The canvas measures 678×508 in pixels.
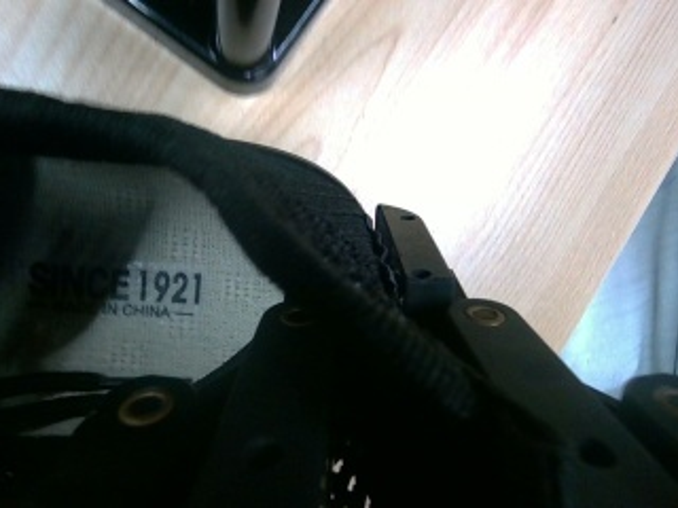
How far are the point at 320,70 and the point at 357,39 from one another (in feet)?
0.057

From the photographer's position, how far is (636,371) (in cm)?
26.2

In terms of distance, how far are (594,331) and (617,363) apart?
0.95 inches

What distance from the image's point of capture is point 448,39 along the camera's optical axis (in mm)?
166

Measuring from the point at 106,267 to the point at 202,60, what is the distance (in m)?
0.068

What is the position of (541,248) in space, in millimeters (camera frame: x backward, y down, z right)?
(-180, -2, 79)

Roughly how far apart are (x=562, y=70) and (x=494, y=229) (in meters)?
0.068

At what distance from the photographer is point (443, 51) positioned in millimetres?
166

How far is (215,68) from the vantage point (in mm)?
138

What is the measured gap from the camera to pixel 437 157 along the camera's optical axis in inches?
6.59

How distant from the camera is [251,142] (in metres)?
0.151

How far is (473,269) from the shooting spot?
6.82 inches

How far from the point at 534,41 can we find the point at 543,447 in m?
0.168

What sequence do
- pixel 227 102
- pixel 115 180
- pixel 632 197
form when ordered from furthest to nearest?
pixel 632 197
pixel 227 102
pixel 115 180

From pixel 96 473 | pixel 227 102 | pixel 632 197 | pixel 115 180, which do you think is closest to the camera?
pixel 96 473

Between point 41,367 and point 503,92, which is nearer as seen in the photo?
point 41,367

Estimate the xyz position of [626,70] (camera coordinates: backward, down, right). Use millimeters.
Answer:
(-186, -74, 116)

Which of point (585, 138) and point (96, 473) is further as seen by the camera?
point (585, 138)

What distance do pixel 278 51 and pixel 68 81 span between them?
6.4 cm

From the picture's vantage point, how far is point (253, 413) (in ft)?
0.197

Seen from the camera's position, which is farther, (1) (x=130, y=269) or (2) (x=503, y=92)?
(2) (x=503, y=92)

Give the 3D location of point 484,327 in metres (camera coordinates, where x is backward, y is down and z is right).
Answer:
(-0.078, 0.012, 0.025)

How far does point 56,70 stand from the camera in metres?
0.136
